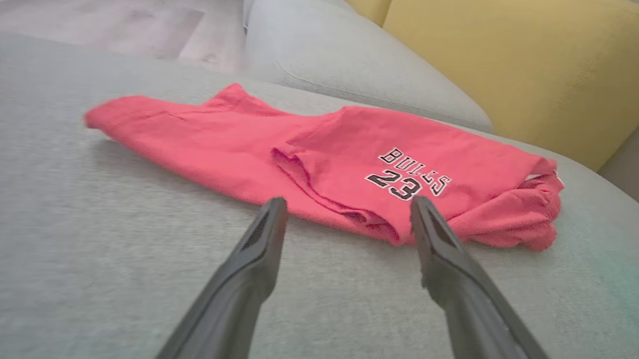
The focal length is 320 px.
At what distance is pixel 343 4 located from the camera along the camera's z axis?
63.31 inches

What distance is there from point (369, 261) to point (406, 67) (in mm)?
683

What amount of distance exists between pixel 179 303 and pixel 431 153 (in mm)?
224

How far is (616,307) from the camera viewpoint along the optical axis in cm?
22.2

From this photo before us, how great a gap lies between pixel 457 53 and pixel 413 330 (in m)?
1.019

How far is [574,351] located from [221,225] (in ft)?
0.761

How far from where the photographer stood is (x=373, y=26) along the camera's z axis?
3.971ft

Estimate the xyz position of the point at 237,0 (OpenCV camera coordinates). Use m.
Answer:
(-0.688, -1.514, 2.714)

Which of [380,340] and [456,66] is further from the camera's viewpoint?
[456,66]

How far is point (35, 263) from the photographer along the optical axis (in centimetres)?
14.0

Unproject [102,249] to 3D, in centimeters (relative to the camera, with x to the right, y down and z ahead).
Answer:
(-10.1, 3.3, 15.3)

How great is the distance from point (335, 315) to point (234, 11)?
2635 mm

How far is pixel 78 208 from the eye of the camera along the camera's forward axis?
0.545ft

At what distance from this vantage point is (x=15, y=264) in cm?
13.7

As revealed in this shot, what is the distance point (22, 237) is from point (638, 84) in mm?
975

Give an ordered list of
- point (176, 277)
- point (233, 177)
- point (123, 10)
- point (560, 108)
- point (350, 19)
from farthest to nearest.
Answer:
point (123, 10)
point (350, 19)
point (560, 108)
point (233, 177)
point (176, 277)

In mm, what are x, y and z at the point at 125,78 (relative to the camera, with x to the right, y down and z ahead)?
(-171, -90, 291)

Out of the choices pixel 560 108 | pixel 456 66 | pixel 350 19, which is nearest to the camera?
pixel 560 108

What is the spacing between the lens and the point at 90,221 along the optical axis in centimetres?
16.2

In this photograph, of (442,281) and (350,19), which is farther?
(350,19)

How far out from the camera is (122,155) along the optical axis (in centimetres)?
20.5

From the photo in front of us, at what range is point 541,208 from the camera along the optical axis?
241mm

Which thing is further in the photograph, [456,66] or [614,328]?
[456,66]
